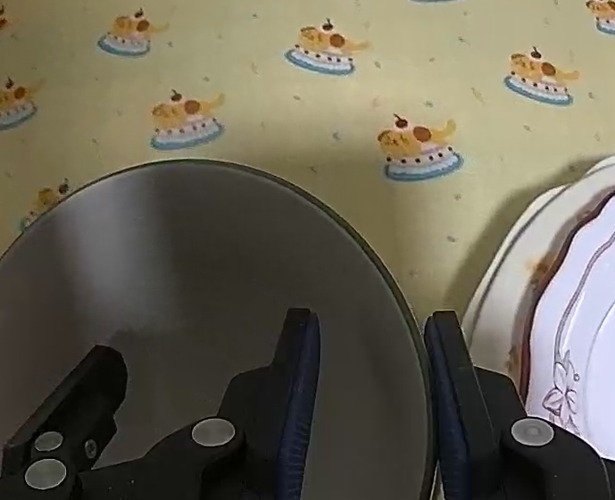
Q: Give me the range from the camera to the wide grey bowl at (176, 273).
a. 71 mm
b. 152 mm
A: b
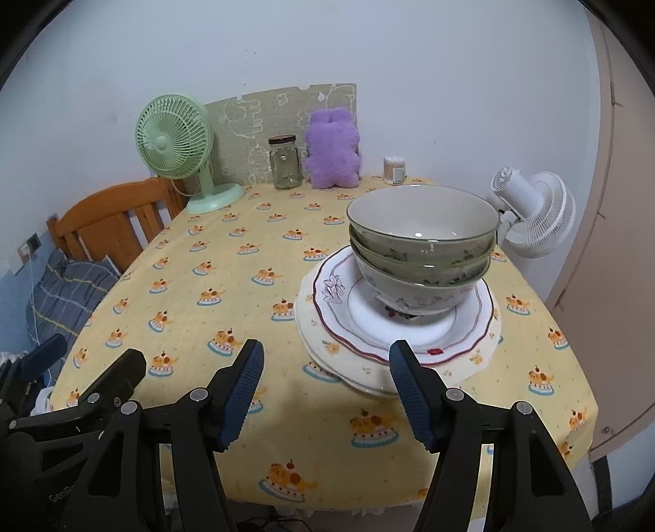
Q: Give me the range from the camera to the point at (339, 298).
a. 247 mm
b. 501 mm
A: a
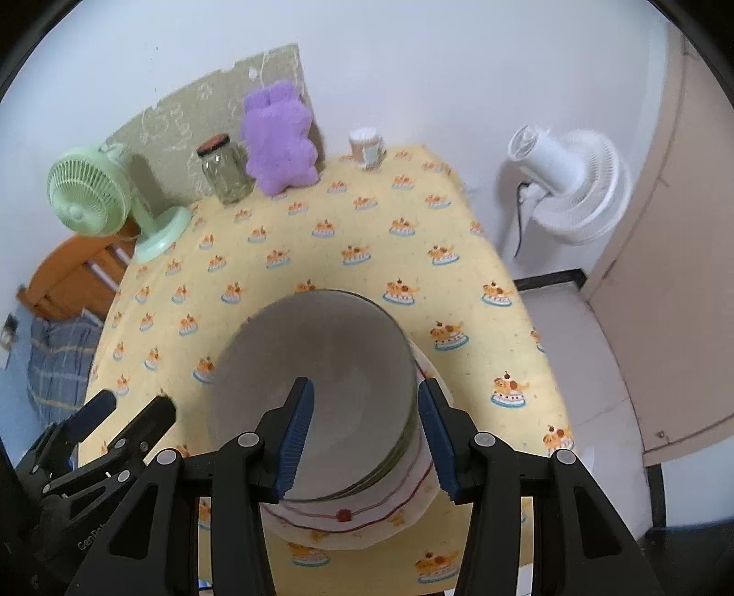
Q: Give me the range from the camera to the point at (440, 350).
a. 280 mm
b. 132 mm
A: a
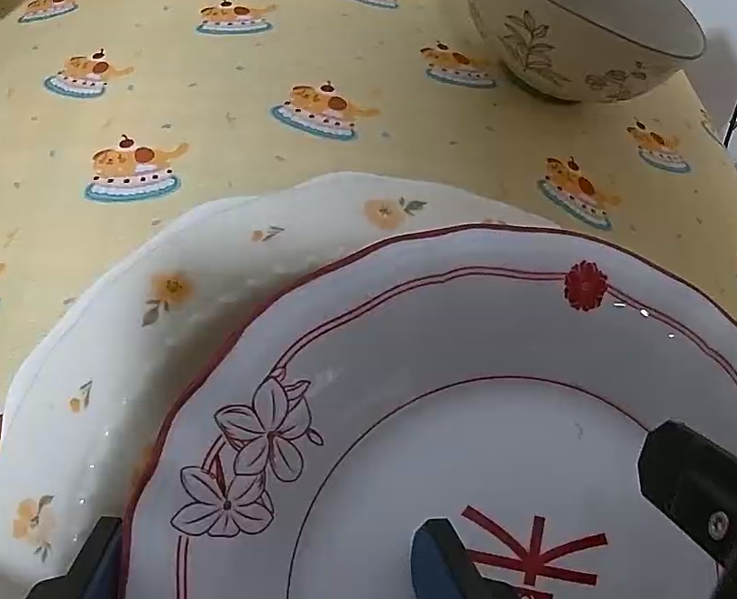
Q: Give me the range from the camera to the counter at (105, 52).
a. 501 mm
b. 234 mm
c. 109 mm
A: b
